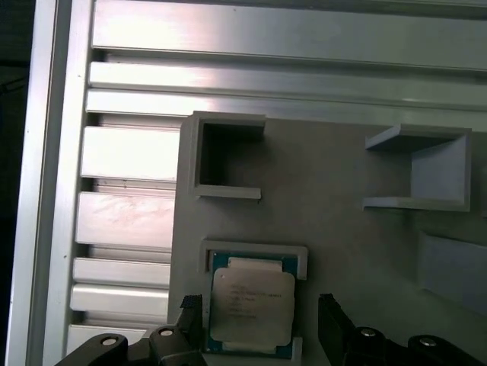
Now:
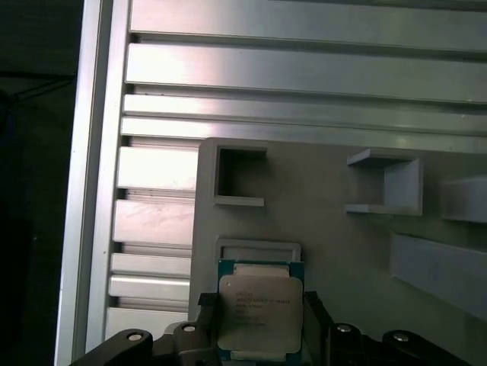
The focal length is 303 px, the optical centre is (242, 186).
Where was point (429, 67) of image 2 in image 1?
[468, 29]
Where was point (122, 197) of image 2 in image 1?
[89, 188]
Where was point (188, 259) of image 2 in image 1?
[167, 265]
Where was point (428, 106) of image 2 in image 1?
[466, 77]
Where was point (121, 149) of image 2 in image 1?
[86, 128]
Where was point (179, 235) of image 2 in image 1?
[157, 236]
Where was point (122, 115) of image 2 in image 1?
[87, 87]
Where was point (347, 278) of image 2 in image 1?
[365, 290]
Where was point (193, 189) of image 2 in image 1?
[175, 178]
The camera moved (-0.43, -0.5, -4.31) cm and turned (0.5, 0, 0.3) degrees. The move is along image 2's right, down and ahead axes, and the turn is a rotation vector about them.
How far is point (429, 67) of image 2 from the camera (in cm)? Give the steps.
Match in image 1: (468, 29)
Lens distortion: small
Without the rotation = (468, 29) rotated by (-0.5, 0, -0.3) degrees = (466, 31)
Shift in x = 466 - 429 = 37 px
Pixels from centre = 466 - 242 = 224 px
Depth = (focal length * move right - pixels from centre * move ahead) / shift = (303 * (-0.43) - 224 * (-4.31)) / 37 = (-130.29 - (-965.44)) / 37 = 835.15 / 37 = 22.6 cm
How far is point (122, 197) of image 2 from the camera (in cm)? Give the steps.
Match in image 1: (89, 188)
Lens distortion: small
Without the rotation = (89, 188) rotated by (-0.5, 0, -0.3) degrees = (89, 191)
Shift in x = 89 - 122 = -33 px
Pixels from centre = 89 - 242 = -153 px
Depth = (focal length * move right - pixels from centre * move ahead) / shift = (303 * (-0.43) - (-153) * (-4.31)) / (-33) = (-130.29 - 659.43) / (-33) = -789.72 / (-33) = 23.9 cm
